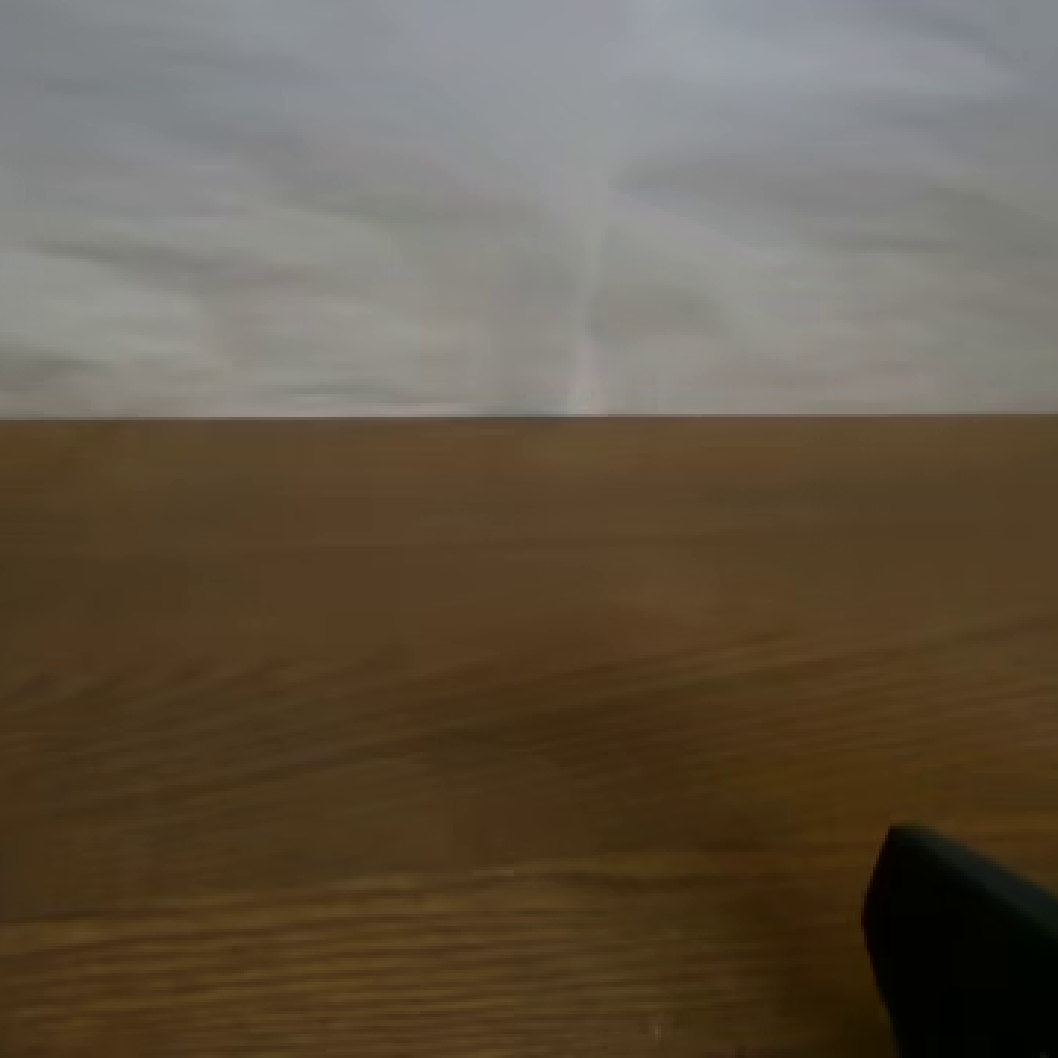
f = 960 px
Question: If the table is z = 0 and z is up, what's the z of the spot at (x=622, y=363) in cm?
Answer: 3.8 cm

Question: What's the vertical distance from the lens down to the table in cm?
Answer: 25.5 cm

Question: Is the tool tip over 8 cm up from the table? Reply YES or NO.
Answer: YES

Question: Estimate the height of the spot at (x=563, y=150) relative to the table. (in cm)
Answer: 17.7 cm

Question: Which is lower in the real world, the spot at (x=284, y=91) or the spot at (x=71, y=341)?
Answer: the spot at (x=71, y=341)

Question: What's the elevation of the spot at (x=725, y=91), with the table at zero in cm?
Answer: 21.6 cm

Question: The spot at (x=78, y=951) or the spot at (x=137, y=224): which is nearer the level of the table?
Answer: the spot at (x=78, y=951)

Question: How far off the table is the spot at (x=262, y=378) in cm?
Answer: 2.6 cm

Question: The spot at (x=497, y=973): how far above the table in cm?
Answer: 0.0 cm

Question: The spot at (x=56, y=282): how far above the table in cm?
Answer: 8.7 cm

